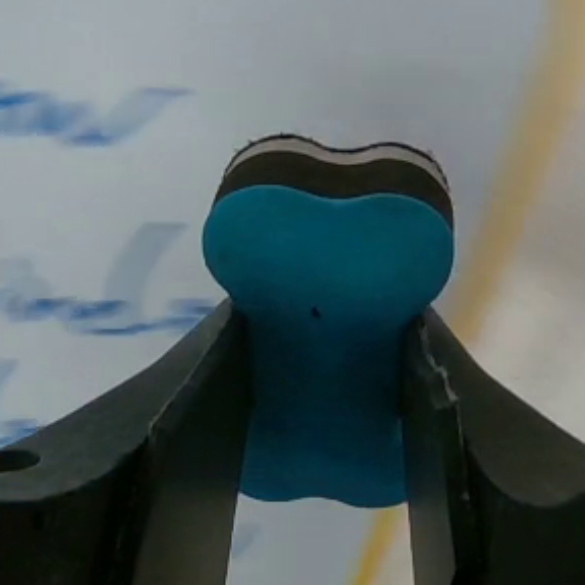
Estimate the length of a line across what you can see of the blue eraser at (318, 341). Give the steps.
Actual size ≈ 6.5 cm
Edge pixels: (304, 499), (336, 149)
Size in the image = √((336 − 304)² + (499 − 149)²) = 351 px
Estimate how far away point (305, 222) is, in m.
0.122
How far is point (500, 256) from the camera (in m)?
0.268
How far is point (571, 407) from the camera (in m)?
0.267
